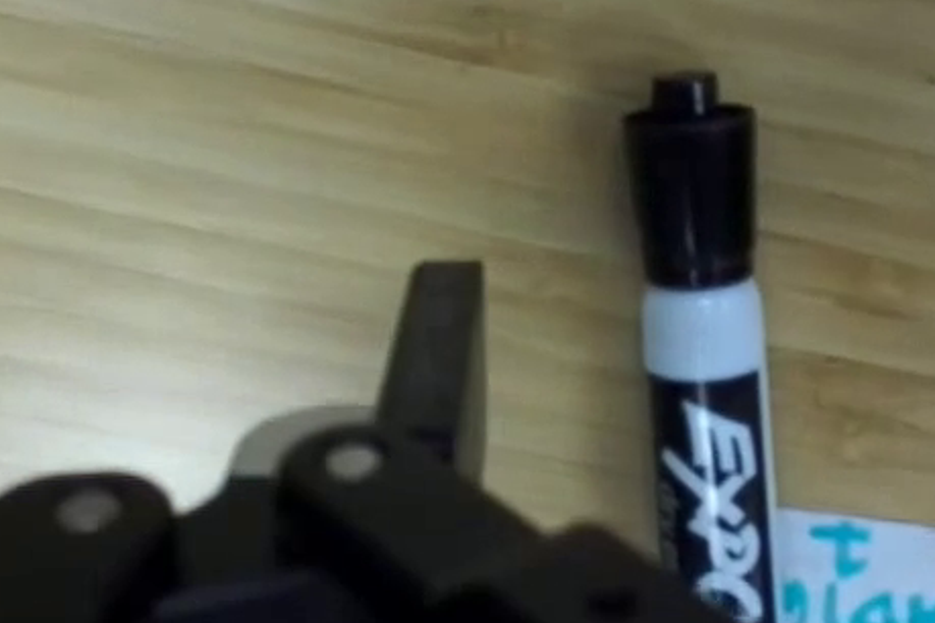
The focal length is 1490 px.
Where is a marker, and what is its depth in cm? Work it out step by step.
Pixel: (687, 131)
Endpoints: (643, 358), (763, 352)
Size in the image = sqrt((763 - 643)^2 + (358 - 352)^2) = 120 px
Actual size ≈ 1.6 cm
Depth = focal length * actual size / size in the image = 1490 * 1.6 / 120 = 19.9 cm
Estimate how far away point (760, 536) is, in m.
0.204
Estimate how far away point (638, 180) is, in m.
0.197
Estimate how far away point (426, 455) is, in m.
0.117
